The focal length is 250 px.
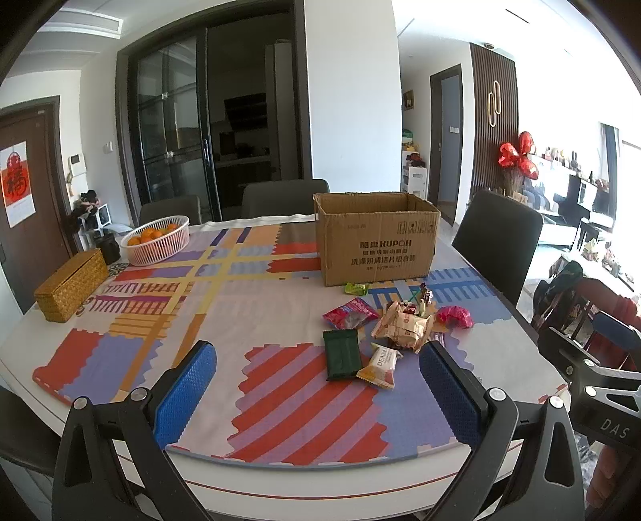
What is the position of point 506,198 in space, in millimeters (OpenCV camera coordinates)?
(722, -281, 706)

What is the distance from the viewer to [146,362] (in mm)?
315

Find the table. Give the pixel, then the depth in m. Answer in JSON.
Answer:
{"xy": [320, 484], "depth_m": 0.180}

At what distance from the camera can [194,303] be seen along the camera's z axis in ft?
1.490

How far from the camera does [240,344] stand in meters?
0.361

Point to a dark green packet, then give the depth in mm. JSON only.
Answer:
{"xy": [341, 353], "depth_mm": 330}

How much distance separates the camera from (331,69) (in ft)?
3.761

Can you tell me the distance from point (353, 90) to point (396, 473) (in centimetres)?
171.0

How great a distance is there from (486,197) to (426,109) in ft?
10.557

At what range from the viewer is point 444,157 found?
3071 millimetres

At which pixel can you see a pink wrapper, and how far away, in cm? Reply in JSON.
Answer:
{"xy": [454, 316], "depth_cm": 35.8}

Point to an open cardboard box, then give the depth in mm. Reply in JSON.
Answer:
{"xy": [374, 237], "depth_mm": 434}

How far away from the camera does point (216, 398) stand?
0.275m

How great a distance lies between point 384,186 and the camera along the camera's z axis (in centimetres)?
156.2

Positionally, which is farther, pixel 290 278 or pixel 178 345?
pixel 290 278

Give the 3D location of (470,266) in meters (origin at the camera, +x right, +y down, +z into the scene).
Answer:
(0.380, -0.015, 0.527)

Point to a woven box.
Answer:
(69, 284)

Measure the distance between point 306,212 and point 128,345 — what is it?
2.649 ft

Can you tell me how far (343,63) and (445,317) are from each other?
5.169 ft

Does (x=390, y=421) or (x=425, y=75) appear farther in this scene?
(x=425, y=75)

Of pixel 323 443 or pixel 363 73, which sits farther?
pixel 363 73

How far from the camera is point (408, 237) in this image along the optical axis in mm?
441
